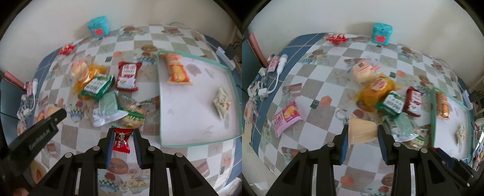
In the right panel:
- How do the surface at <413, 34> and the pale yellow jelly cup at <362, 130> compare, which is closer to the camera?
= pale yellow jelly cup at <362, 130>
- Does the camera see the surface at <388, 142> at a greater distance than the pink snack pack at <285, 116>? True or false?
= false
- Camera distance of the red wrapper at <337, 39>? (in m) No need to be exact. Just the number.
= 0.30
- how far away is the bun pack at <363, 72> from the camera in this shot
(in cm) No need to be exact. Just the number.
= 21
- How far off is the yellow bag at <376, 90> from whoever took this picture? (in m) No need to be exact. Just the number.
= 0.19
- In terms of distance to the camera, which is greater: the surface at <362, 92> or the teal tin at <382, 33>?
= teal tin at <382, 33>
